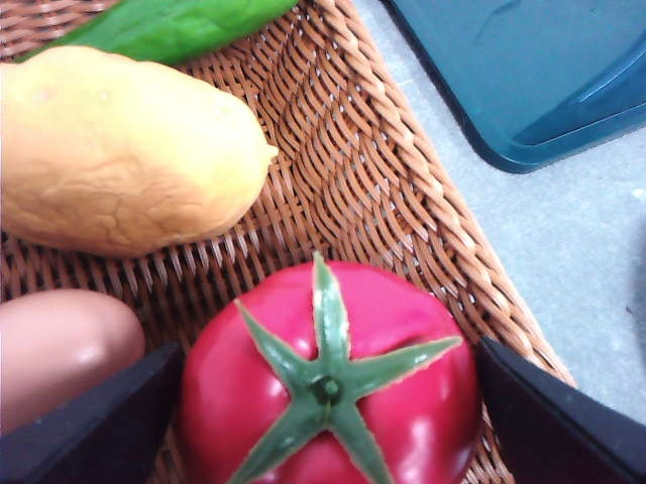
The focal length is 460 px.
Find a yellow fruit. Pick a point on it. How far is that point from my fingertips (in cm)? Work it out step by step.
Where the fingertips would meet: at (334, 352), depth ≈ 12.3 cm
Yellow fruit: at (122, 151), depth ≈ 13.0 cm
Forward = object depth - fingertip depth = 13.0 - 12.3 = 0.7 cm
Right of the fingertips ≈ -6.0 cm
Down from the fingertips ≈ -5.5 cm
Straight-line distance = √(forward² + right² + down²) = √(0.7² + (-6.0)² + (-5.5)²) = 8.2 cm
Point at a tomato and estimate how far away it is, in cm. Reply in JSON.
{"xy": [332, 383], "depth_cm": 10.4}
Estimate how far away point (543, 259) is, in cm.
22.2
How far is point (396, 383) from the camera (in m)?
0.106
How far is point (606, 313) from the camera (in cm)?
21.8
